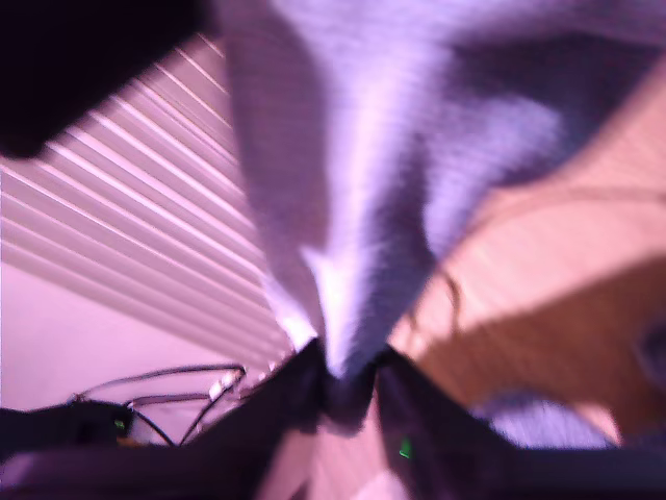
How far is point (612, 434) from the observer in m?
0.275

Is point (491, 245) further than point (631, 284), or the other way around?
point (491, 245)

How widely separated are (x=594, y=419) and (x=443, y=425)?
0.251 m

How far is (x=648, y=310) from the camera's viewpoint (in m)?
0.295

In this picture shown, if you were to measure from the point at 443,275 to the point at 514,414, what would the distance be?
0.129 m

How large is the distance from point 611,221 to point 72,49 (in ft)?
1.133

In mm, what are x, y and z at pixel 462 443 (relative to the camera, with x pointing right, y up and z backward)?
(20, -32, -79)

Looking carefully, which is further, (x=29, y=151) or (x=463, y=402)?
(x=463, y=402)

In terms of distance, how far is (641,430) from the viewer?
26.4 cm

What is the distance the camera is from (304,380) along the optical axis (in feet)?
0.337

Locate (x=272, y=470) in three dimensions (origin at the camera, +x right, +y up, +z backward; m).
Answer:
(-0.011, -0.034, -0.075)

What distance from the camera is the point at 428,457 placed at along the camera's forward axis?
0.077 meters

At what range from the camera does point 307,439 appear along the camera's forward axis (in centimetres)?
10.4

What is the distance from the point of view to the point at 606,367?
0.295 m

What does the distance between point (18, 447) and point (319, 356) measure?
341 millimetres

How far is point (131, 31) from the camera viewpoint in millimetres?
95

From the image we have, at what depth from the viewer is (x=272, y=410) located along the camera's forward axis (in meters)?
0.089

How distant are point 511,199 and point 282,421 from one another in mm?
358

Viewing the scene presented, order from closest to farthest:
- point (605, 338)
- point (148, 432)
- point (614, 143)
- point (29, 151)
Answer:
point (29, 151)
point (605, 338)
point (614, 143)
point (148, 432)

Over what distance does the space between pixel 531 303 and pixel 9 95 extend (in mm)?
332

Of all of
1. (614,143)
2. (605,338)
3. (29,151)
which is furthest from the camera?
(614,143)

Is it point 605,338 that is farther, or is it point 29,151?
point 605,338

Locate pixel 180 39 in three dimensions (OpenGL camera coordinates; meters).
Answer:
(-0.032, 0.043, -0.095)
